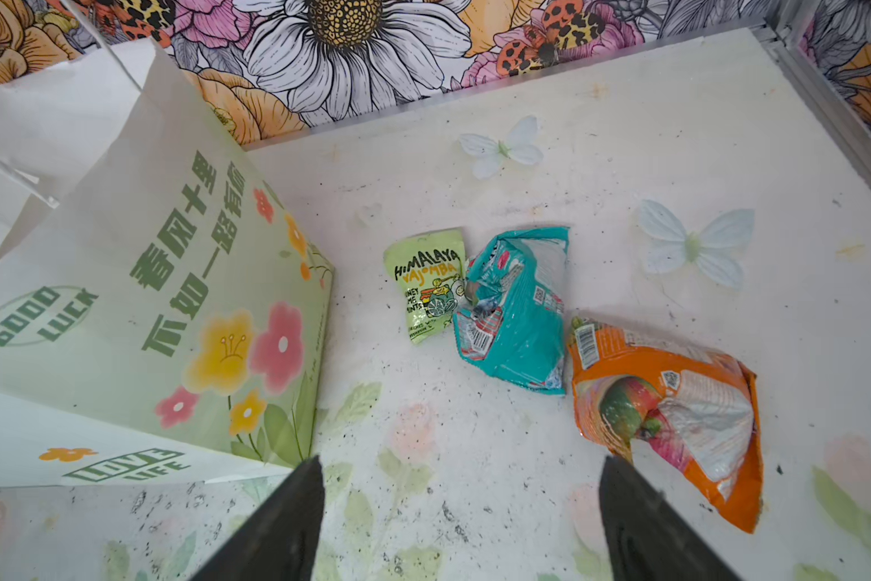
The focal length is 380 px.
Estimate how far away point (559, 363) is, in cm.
32.9
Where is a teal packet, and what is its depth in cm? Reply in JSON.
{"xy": [508, 332], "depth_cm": 31.2}
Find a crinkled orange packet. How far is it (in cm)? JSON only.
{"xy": [662, 391], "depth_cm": 24.9}
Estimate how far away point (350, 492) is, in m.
0.33
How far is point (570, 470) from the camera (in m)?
0.30
